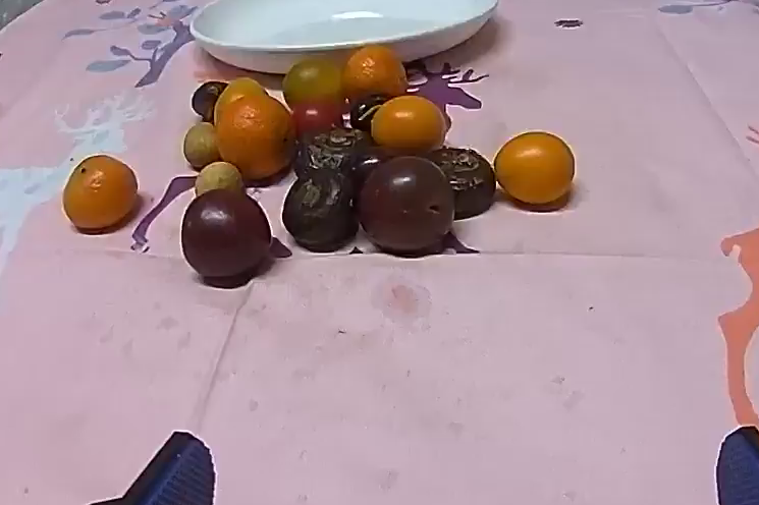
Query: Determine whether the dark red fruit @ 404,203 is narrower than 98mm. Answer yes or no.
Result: yes
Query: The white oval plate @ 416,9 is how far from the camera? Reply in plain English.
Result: Somewhere near 540mm.
